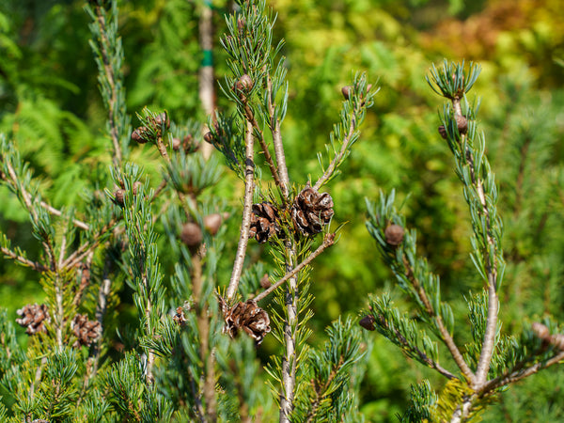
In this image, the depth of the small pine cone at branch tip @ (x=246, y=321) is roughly 0.23 m.
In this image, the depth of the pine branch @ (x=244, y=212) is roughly 0.25 m.
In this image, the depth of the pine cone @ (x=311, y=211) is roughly 0.24 m.
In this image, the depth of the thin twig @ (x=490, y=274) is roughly 0.23 m.
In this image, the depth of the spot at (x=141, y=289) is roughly 0.25 m.
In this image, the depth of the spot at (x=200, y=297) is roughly 0.19 m.
